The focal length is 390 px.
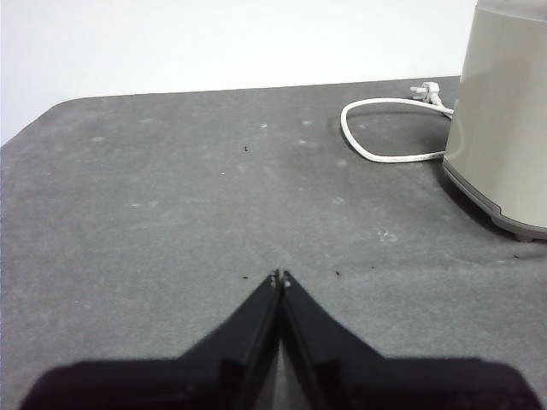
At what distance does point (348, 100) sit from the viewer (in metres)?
0.665

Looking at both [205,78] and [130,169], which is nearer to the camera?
[130,169]

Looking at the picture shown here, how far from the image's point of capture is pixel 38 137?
0.565 meters

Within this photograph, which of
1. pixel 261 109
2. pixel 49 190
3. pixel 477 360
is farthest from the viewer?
pixel 261 109

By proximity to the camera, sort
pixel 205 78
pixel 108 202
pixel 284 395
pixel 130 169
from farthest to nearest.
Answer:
pixel 205 78
pixel 130 169
pixel 108 202
pixel 284 395

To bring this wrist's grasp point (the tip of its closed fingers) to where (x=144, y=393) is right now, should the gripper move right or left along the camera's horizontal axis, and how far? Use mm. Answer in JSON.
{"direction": "left", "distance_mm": 18}

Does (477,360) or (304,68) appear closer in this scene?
(477,360)

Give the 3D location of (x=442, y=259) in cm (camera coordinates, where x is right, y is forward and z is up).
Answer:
(13.1, 31.5, -4.4)

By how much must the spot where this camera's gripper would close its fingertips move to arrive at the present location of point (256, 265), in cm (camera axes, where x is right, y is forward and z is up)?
(-1.9, 18.4, -2.2)

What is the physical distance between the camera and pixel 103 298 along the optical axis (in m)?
0.291

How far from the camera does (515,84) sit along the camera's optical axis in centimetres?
28.4

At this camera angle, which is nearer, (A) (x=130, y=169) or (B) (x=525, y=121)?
(B) (x=525, y=121)

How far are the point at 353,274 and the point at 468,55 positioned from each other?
220mm

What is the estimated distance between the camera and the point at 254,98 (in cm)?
69.2

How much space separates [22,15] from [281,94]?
0.453 meters

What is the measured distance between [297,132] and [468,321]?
14.08 inches

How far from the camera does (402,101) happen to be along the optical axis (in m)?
0.589

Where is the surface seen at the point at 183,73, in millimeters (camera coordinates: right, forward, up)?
(-180, 726, 247)

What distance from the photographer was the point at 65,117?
2.103ft

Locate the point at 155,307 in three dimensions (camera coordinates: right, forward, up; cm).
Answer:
(-9.0, 28.1, -7.4)

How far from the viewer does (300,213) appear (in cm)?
37.9

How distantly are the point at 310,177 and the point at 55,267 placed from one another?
10.35 inches

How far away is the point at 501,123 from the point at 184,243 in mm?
278

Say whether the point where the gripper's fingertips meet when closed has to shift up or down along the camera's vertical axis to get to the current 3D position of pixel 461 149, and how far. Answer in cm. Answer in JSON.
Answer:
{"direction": "up", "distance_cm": 7.9}

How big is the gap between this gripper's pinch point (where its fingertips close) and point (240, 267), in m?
0.186

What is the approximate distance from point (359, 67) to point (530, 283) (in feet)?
1.867

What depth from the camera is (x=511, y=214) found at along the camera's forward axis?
0.317m
